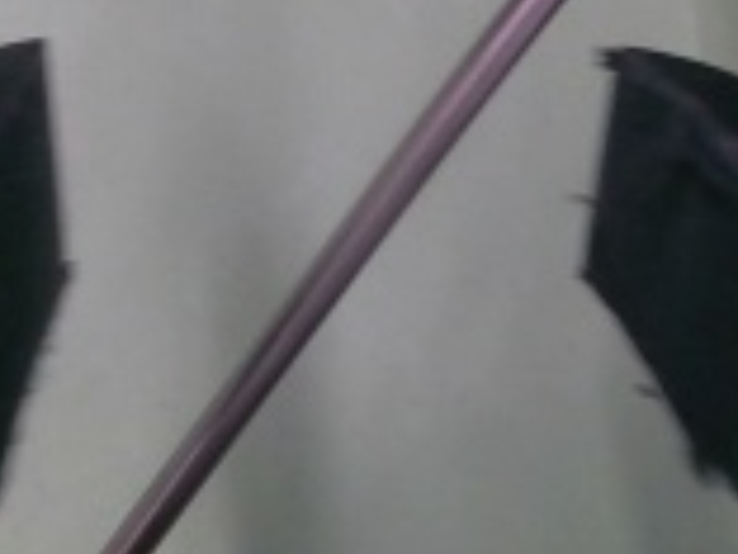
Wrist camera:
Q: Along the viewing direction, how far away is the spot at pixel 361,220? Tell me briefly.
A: About 6.8 in.
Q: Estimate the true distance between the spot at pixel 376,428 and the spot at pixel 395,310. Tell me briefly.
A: 0.8 in or so.
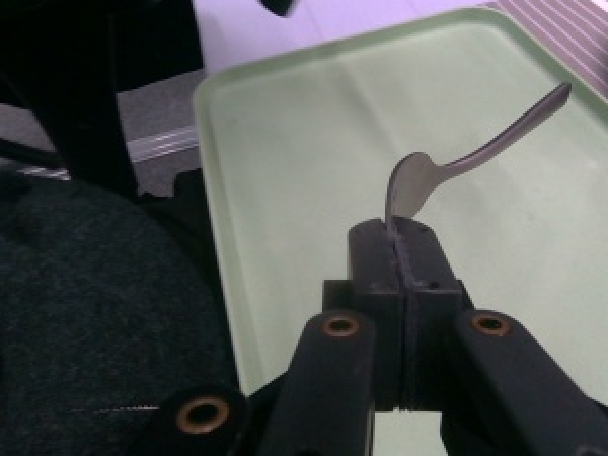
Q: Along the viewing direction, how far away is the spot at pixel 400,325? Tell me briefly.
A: About 3.2 in.
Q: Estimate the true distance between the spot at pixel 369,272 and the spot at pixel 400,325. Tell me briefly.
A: 0.5 in or so.
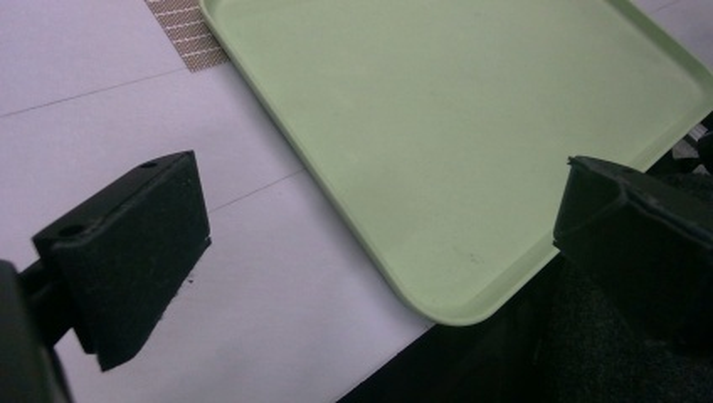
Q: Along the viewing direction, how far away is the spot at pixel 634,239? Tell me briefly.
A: About 2.6 in.
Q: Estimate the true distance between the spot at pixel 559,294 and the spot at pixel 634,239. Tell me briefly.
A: 8.5 in or so.
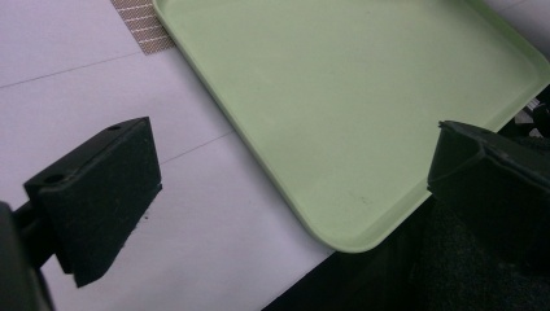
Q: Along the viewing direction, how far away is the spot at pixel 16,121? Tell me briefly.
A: About 6.7 in.
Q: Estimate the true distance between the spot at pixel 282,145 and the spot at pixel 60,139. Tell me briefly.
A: 5.5 in or so.
